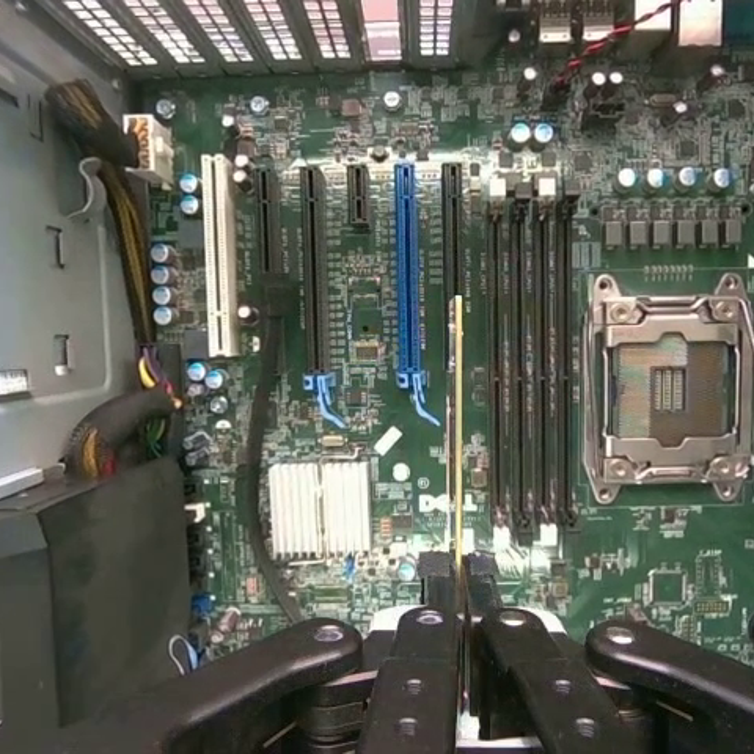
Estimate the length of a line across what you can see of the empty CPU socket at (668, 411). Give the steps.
True size: about 8.4 cm
Opposite edges: (667, 296), (670, 483)
Apparent size = sqrt((670 - 667)^2 + (483 - 296)^2) = 187 px
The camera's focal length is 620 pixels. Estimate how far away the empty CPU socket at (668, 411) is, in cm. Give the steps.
Distance from the camera = focal length * true size / apparent size = 620 * 8.4 / 187 = 27.9 cm
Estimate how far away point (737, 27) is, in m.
0.261
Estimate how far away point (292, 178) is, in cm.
27.4
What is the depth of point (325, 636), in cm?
10.2
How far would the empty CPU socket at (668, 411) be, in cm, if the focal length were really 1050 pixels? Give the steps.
Distance from the camera = focal length * true size / apparent size = 1050 * 8.4 / 187 = 47.2 cm
